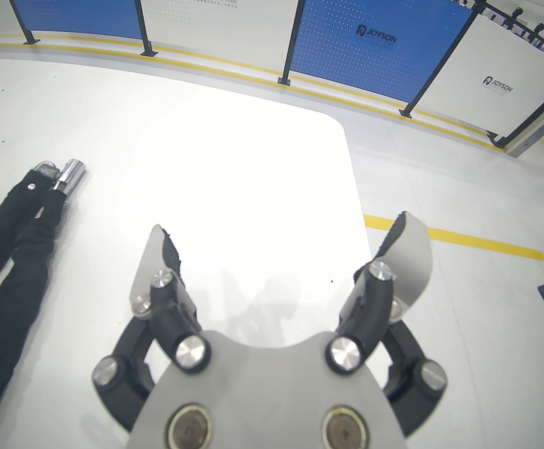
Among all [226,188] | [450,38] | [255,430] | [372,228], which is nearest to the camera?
[255,430]

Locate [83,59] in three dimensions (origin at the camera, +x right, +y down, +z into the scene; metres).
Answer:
(-1.865, -1.568, 1.826)

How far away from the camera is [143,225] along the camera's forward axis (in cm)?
22.3

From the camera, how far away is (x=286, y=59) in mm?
2011

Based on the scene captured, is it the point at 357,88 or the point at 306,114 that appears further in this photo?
the point at 357,88

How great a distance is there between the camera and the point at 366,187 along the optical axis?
4.739 ft

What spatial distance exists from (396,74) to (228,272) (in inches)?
103.83

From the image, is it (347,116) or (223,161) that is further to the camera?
(347,116)

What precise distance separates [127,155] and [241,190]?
0.537 ft

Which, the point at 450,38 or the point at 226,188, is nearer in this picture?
the point at 226,188

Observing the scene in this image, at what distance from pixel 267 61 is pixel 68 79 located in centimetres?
221.2

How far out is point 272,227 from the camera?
25.1cm

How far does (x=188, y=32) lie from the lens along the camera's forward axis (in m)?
1.909

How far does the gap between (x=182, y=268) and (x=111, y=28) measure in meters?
3.073

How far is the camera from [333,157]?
349mm

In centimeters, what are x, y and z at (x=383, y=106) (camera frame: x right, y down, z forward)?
(124.8, -121.8, 220.3)

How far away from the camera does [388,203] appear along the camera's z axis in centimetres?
139.4

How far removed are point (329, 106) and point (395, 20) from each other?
2.801 feet

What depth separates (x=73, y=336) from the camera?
0.157m

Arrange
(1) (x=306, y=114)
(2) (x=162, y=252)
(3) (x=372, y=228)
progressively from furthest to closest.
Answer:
(3) (x=372, y=228) > (1) (x=306, y=114) > (2) (x=162, y=252)

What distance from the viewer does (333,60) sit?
197.5 centimetres

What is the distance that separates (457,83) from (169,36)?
9.646 ft

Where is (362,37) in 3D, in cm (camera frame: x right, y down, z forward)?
(84.3, -164.6, 176.6)
